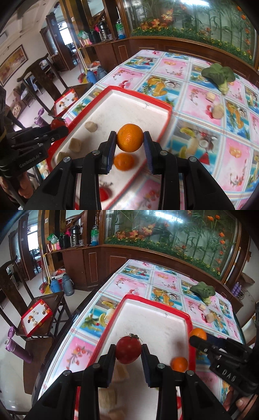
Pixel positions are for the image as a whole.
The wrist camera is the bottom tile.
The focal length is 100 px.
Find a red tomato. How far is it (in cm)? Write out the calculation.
Position in the image: (129, 349)
Opposite edges: (115, 349), (141, 349)
Apparent span = 141 - 115 = 26 px
Physical span ~ 2.8 cm
Distance = focal length * physical span / apparent span = 100 * 2.8 / 26 = 10.8 cm
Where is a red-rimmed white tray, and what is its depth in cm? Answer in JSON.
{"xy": [155, 321], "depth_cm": 25.4}
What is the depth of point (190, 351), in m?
0.191
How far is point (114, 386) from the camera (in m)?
0.151
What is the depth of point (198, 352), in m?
0.210
